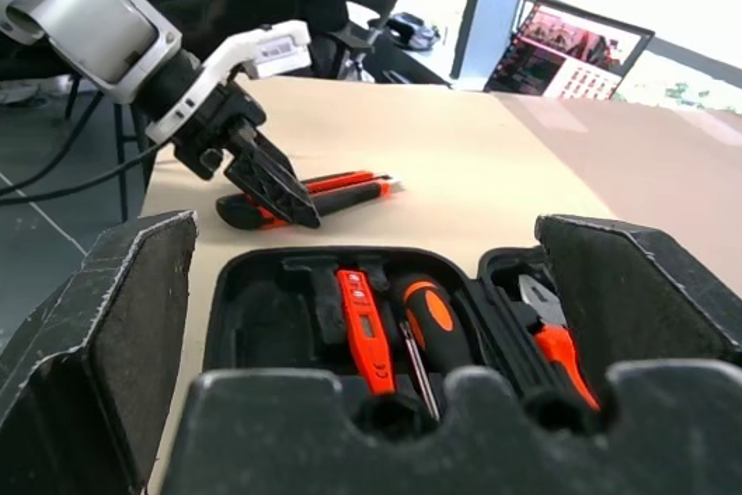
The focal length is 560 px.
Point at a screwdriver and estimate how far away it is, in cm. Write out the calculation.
Position in the image: (438, 328)
Edge pixels: (413, 330), (454, 313)
Size in pixels = √((454 − 413)² + (330 − 313)²) = 44 px
Actual size ≈ 2.4 cm
Distance = focal length × actual size ÷ size in pixels = 560 × 2.4 ÷ 44 = 30.5 cm
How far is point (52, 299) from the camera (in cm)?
6.5
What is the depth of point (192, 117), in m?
0.330
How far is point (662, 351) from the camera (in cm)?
6.8
